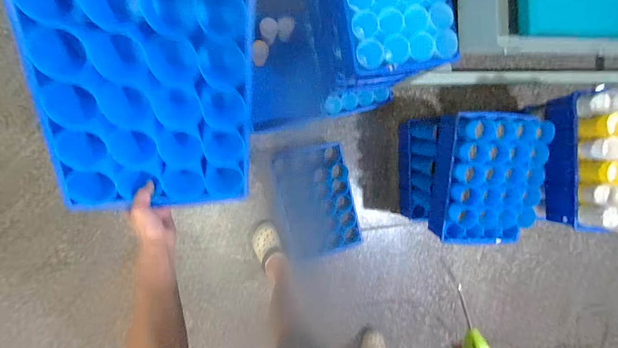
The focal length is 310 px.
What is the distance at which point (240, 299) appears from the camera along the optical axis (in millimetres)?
1205

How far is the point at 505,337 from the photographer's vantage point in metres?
1.407

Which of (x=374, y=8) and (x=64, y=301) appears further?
(x=64, y=301)

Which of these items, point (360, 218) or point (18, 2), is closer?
point (18, 2)

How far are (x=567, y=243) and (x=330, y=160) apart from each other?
1.201 m

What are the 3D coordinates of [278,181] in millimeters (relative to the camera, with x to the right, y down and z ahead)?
(-117, 29, 1171)

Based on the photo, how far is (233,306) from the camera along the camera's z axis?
1.200m

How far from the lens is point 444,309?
1.344 meters

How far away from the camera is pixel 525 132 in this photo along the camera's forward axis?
88.0cm

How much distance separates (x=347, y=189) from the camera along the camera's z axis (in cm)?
113.9

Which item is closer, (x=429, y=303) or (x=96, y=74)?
(x=96, y=74)

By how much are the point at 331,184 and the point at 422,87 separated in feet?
1.915

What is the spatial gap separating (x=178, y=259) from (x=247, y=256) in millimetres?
249

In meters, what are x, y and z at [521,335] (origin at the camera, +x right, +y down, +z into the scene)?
(0.984, 0.749, 1.430)

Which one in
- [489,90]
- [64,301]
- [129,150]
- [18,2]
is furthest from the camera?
[489,90]

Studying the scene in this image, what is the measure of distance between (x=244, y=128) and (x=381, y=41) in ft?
1.353

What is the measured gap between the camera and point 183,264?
3.752 feet

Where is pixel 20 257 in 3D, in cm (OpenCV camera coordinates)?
(-96.1, 27.8, 104.4)

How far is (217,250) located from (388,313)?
0.749m

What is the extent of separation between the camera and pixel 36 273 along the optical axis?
1.045m

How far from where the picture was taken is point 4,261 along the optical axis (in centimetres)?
104.7

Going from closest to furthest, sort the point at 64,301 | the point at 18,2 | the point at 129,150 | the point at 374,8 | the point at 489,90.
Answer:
the point at 18,2 < the point at 129,150 < the point at 374,8 < the point at 64,301 < the point at 489,90

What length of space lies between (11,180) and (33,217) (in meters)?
0.136
